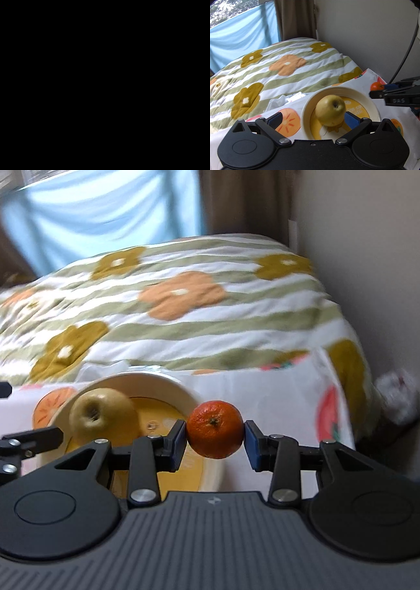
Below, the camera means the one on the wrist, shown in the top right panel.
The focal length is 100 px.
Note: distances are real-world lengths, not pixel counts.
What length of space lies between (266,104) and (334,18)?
3.422ft

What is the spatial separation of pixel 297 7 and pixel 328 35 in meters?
0.562

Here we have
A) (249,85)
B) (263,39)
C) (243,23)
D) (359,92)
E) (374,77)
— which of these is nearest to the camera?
(359,92)

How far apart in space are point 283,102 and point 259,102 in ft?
0.573

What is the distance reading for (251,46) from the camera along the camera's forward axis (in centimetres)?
107.5

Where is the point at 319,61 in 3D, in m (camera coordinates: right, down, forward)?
(0.045, -0.227, 0.734)

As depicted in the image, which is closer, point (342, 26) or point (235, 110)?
point (235, 110)

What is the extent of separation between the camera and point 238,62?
80.3 cm

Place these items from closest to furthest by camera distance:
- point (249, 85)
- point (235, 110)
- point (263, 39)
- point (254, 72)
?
1. point (235, 110)
2. point (249, 85)
3. point (254, 72)
4. point (263, 39)

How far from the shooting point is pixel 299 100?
0.944ft

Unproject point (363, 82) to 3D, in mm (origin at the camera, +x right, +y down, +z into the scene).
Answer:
(188, -32, 329)

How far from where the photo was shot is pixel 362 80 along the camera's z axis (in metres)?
0.338

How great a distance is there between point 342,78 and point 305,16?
1057 millimetres

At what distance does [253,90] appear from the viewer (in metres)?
0.551

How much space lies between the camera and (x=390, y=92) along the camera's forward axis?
0.123 m

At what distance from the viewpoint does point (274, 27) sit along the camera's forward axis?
108.2cm

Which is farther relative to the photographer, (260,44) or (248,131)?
(260,44)

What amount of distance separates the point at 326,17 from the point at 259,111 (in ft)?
3.832

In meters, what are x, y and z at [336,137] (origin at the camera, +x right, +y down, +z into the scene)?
(0.053, 0.110, 0.205)

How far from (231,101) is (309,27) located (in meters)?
1.289

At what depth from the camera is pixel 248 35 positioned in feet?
3.114

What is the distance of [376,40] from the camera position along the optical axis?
1.927 ft

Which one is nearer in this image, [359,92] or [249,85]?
[359,92]
